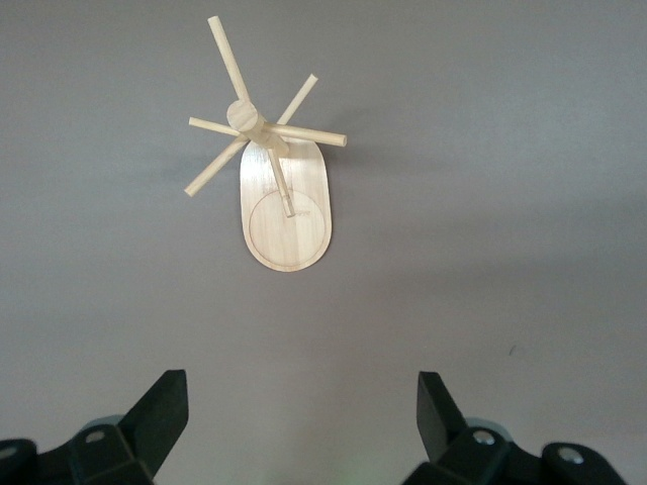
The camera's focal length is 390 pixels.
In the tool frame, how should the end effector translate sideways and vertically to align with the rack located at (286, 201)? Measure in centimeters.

left: 3.5, then up: 8.8

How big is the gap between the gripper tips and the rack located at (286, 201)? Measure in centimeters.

29.8

